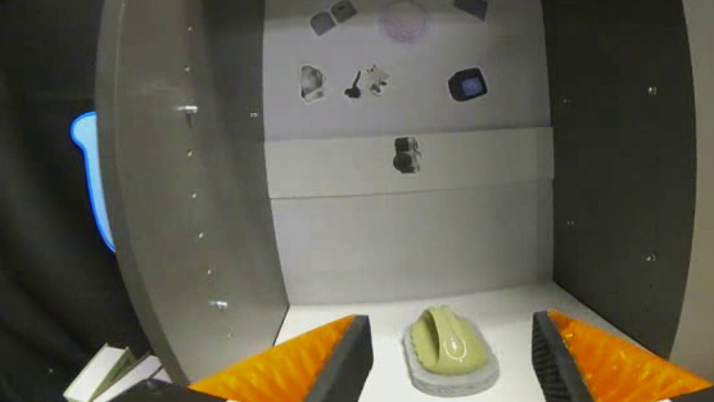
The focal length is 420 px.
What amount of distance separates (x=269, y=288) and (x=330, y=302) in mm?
64

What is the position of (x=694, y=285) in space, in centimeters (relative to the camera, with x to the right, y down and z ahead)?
(16.5, 6.1, 15.6)

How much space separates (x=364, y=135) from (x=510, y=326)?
0.203m

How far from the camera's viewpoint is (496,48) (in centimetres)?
30.0

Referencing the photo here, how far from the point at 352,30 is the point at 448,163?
146 mm

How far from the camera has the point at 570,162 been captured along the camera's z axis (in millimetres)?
283

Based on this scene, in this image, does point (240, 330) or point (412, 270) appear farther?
point (412, 270)

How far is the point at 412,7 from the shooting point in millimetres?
296

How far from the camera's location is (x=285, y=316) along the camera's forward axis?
1.125ft

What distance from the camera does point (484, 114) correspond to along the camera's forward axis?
313 millimetres

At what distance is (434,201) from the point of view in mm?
325

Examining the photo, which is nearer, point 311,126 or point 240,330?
point 240,330

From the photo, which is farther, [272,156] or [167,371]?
[272,156]

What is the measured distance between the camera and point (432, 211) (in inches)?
12.87

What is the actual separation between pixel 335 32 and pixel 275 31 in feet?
0.168

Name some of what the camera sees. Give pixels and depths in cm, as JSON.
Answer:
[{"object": "tall dark grey cabinet", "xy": [416, 78], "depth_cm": 31.0}]

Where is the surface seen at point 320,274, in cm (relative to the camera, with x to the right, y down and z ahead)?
(-3.3, 7.1, 34.4)

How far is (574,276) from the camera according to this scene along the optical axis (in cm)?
29.7
